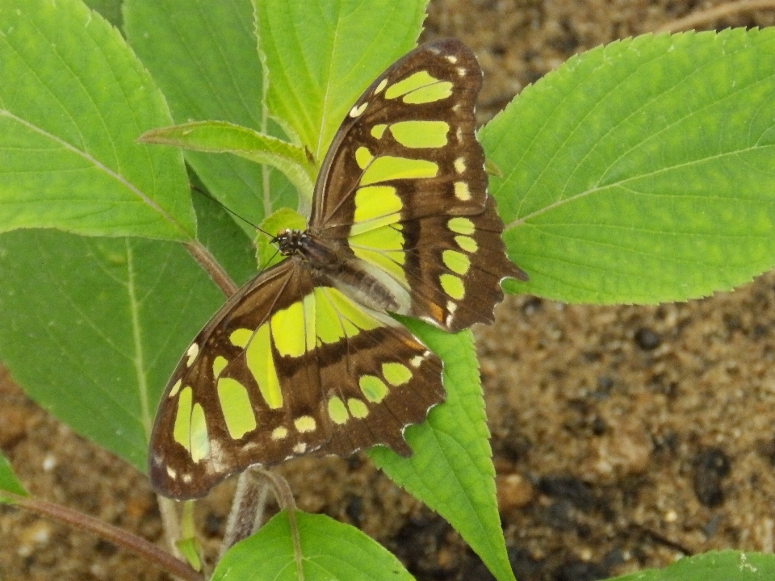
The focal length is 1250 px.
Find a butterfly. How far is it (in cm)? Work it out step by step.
Location: (349, 291)
Opposite edges: (187, 498), (481, 72)
Span in the image = √((481 - 187)² + (498 - 72)²) = 518 px
Physical span ≈ 8.1 cm
Depth = focal length × physical span / span in the image = 1250 × 8.1 / 518 = 19.5 cm
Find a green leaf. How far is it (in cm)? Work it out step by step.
Location: (239, 147)
Opposite edges: (145, 132), (313, 168)
Span in the image = √((313 - 145)² + (168 - 132)²) = 172 px
Physical span ≈ 2.4 cm
Depth = focal length × physical span / span in the image = 1250 × 2.4 / 172 = 17.4 cm
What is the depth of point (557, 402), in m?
0.26
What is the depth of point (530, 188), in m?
0.21
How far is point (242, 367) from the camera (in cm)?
19.1
